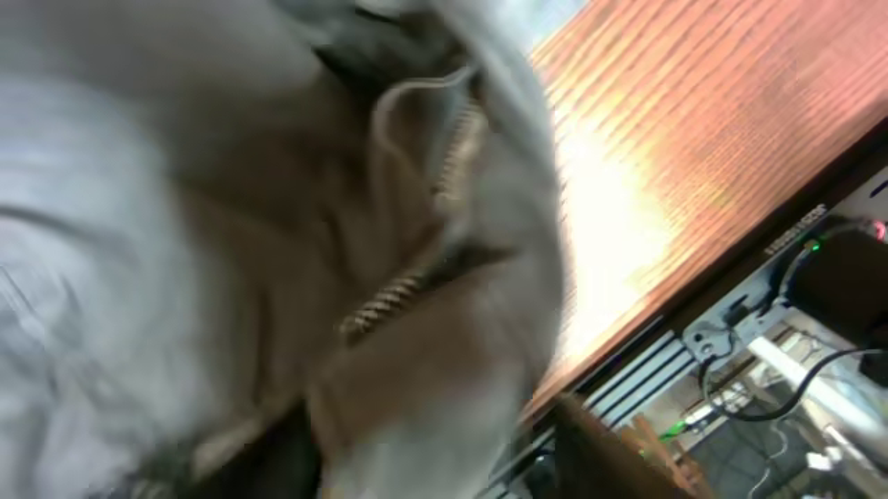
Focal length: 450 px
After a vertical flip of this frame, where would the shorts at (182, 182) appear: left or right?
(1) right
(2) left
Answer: (2)
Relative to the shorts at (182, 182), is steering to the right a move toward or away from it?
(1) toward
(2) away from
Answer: (2)
